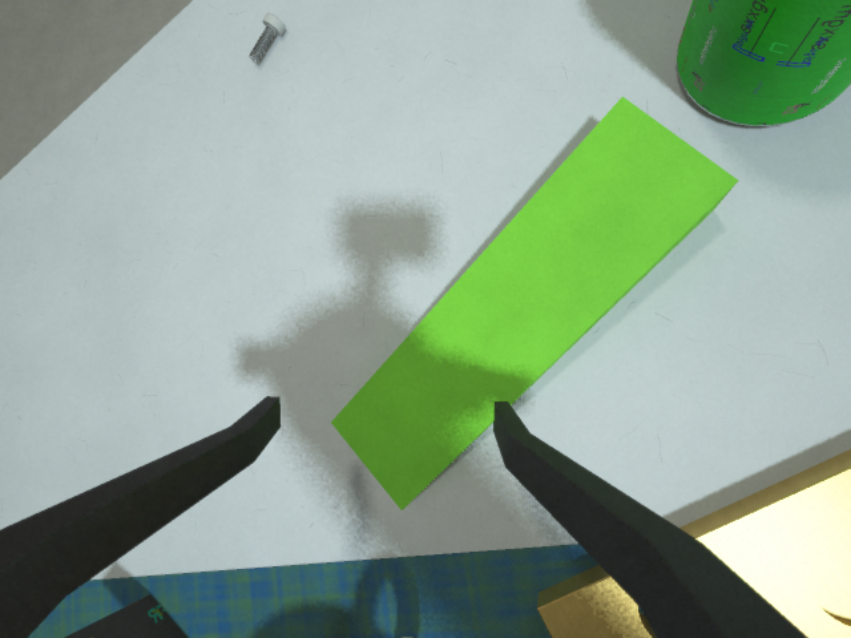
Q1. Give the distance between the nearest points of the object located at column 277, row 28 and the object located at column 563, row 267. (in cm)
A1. 17.3

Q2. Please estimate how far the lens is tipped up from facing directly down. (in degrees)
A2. 18

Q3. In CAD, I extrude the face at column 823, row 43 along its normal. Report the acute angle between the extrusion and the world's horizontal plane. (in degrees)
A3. 0

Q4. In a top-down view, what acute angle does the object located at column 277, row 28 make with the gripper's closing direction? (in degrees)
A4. 58

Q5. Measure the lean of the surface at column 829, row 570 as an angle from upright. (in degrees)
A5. 90

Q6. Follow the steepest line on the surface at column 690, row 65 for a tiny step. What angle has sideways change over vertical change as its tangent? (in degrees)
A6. 0

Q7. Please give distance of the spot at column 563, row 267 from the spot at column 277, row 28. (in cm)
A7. 20.4

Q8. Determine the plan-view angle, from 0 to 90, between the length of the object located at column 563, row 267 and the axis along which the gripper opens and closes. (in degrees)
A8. 45

